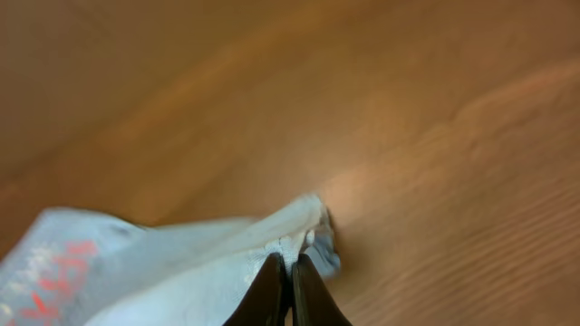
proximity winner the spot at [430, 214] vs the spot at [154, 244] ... The spot at [430, 214]
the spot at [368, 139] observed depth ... 0.481 meters
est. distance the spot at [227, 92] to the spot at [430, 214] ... 0.421 meters
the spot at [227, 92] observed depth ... 0.584 meters
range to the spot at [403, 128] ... 0.471 meters
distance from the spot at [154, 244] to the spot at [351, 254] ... 0.333 meters
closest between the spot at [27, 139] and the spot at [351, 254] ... The spot at [351, 254]
